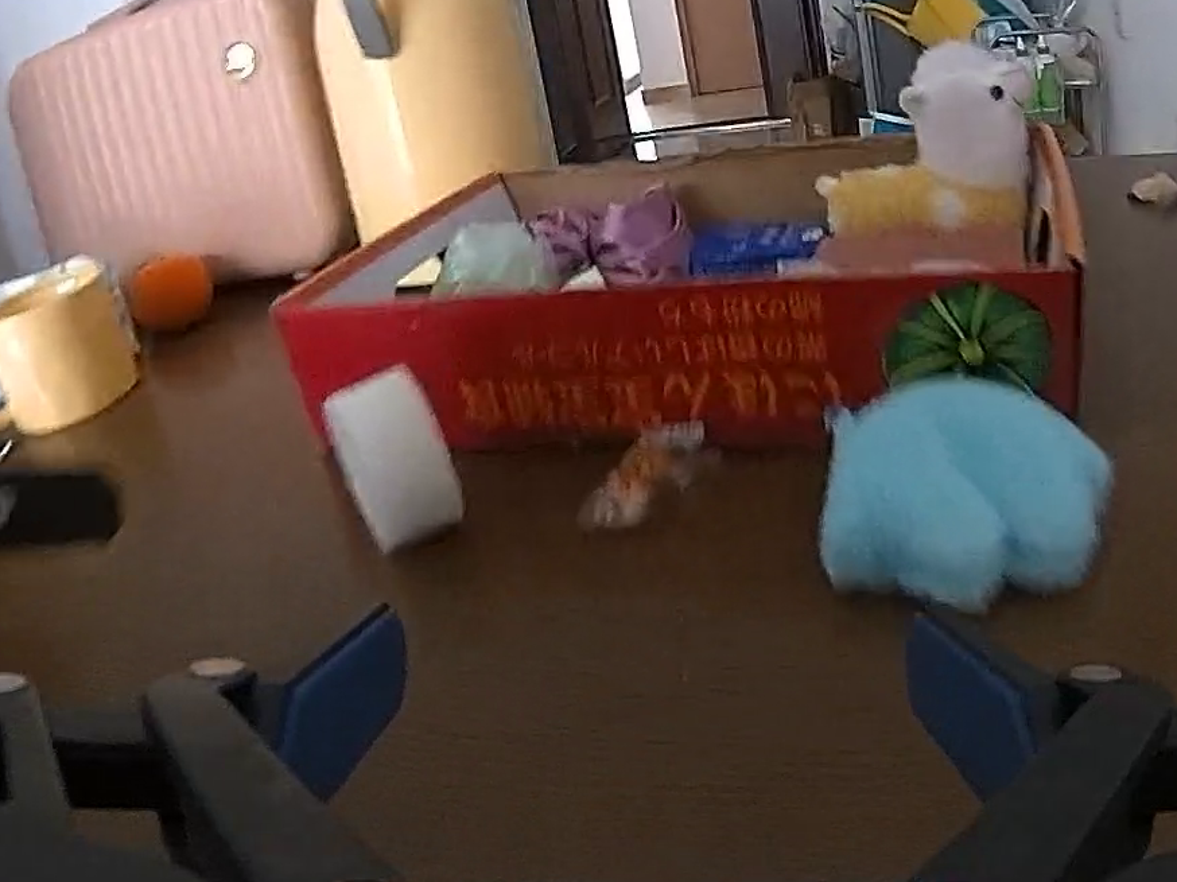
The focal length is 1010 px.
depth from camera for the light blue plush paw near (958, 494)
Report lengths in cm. 27.1 centimetres
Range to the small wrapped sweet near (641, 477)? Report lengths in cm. 35.2 centimetres
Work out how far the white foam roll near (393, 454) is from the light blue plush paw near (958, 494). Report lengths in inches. 7.2 inches
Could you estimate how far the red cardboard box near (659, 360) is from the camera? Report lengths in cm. 36.6 centimetres
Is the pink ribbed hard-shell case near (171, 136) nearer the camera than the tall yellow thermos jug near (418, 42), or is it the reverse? the tall yellow thermos jug
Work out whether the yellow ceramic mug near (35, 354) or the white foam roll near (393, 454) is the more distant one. the yellow ceramic mug
